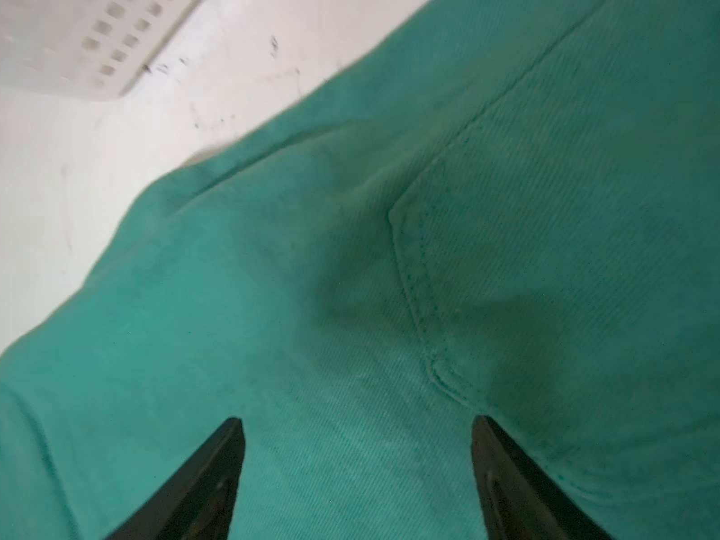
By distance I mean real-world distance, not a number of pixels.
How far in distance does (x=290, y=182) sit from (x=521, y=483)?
0.404 ft

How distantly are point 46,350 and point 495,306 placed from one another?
261mm

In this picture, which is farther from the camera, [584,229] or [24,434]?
[24,434]

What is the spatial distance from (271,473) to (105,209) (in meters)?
0.17

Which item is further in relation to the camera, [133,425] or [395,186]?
[133,425]

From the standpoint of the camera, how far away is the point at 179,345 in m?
0.15

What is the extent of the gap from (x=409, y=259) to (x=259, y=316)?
0.239 ft

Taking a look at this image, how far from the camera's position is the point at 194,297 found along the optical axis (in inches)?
5.85

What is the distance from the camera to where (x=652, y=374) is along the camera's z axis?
9.5 cm

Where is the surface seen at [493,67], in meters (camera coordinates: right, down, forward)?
(0.046, -0.066, 0.105)

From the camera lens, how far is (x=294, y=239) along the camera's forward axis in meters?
0.13

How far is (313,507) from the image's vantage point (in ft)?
0.44

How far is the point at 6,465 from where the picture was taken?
198 millimetres

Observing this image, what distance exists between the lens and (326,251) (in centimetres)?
12.9

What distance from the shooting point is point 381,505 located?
12.5 cm

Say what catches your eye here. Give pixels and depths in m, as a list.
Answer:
- white perforated basket [56,41]: 0.130 m
- trousers [288,280]: 0.134 m

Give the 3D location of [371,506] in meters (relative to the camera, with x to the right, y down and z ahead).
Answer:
(0.005, 0.091, 0.126)

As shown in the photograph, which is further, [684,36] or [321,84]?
[321,84]
